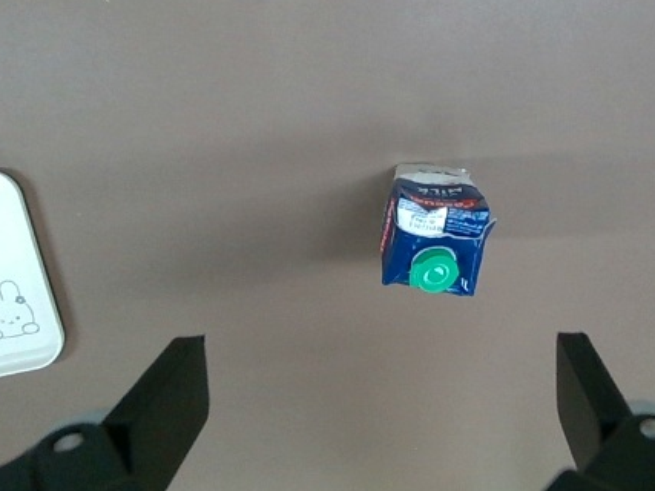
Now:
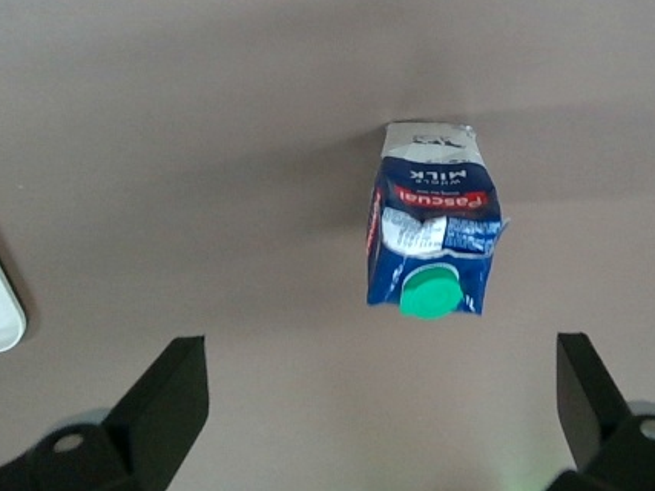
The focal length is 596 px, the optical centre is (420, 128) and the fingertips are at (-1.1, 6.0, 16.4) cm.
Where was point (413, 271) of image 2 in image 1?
[420, 251]
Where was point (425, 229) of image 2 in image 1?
[431, 215]
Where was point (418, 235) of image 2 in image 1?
[425, 219]
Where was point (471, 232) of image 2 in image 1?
[466, 219]
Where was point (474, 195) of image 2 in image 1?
[468, 201]
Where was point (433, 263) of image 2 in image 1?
[436, 244]
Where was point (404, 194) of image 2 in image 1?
[413, 197]
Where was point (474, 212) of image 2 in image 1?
[468, 208]
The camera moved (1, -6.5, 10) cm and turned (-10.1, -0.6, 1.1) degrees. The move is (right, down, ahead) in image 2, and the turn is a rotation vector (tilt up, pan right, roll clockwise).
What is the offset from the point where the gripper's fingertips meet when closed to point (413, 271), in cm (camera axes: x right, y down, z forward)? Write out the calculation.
In image 1: (420, 251)
Lens distortion: small
Without the rotation = (420, 251) rotated by (10.1, 0.6, -1.1) degrees = (428, 144)
Disparity in y = 144 - 271 = -127 px
Pixels from centre = 144 - 128 = 16 px
Depth = (focal length * move down - pixels from centre * move ahead) / disparity = (596 * (-6.5) - 16 * 10) / (-127) = (-3874 - 160) / (-127) = -4034 / (-127) = 31.8 cm
Right of the camera = (x - centre x) * depth / focal length = (413 - 420) * 31.8 / 596 = -0.4 cm
Down from the camera = (y - centre y) * depth / focal length = (271 - 128) * 31.8 / 596 = 7.6 cm
Offset = (right, down, depth) - fingertips = (-0.4, 7.6, 31.8) - (-1.1, 6.0, 16.4) = (0.7, 1.6, 15.4) cm
If I closed now, would that point be between the fingertips? no
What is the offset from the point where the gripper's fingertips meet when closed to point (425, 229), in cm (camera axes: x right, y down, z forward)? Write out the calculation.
In image 1: (431, 215)
Lens distortion: small
Without the rotation = (431, 215) rotated by (10.1, 0.6, -1.1) degrees = (438, 109)
Disparity in y = 109 - 229 = -120 px
Pixels from centre = 109 - 128 = -19 px
Depth = (focal length * move down - pixels from centre * move ahead) / disparity = (596 * (-6.5) - (-19) * 10) / (-120) = (-3874 - (-190)) / (-120) = -3684 / (-120) = 30.7 cm
Right of the camera = (x - centre x) * depth / focal length = (425 - 420) * 30.7 / 596 = 0.3 cm
Down from the camera = (y - centre y) * depth / focal length = (229 - 128) * 30.7 / 596 = 5.2 cm
Offset = (right, down, depth) - fingertips = (0.3, 5.2, 30.7) - (-1.1, 6.0, 16.4) = (1.4, -0.8, 14.3) cm
If I closed now, would that point be between the fingertips? no
